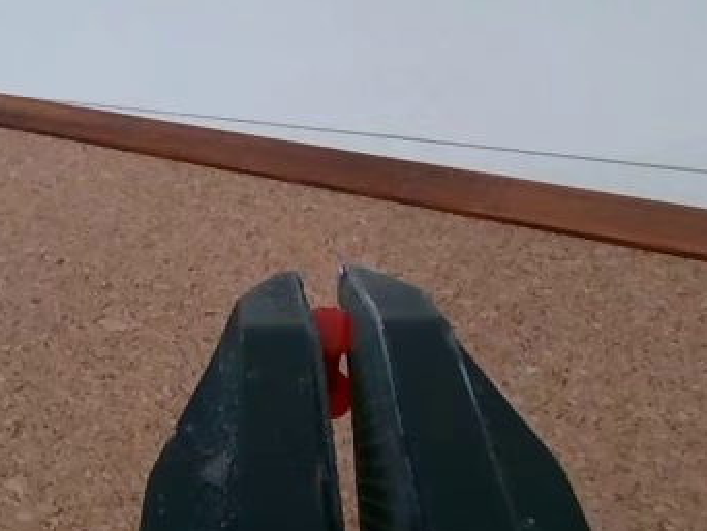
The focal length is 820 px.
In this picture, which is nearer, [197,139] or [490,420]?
[490,420]

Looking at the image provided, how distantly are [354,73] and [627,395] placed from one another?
0.177m

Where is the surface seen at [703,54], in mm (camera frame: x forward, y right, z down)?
(300, 122, -75)

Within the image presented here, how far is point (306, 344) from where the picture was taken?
77 mm

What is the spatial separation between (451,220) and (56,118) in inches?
6.13

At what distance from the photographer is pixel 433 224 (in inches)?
8.96

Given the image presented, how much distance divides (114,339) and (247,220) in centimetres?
5.5

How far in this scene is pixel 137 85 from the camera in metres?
0.325

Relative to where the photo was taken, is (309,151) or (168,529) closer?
(168,529)

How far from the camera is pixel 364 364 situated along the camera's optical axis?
3.20 inches

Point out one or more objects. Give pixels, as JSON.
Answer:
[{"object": "red pin", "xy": [329, 358]}]

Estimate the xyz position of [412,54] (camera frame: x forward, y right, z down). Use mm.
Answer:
(321, 23, -83)

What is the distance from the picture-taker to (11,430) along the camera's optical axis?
7.24 inches

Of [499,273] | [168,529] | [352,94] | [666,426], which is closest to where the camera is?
[168,529]

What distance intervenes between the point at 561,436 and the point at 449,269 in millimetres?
55

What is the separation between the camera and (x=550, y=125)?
27.4 centimetres

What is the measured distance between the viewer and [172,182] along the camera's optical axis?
254 millimetres

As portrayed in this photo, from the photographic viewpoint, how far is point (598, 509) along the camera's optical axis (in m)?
0.161
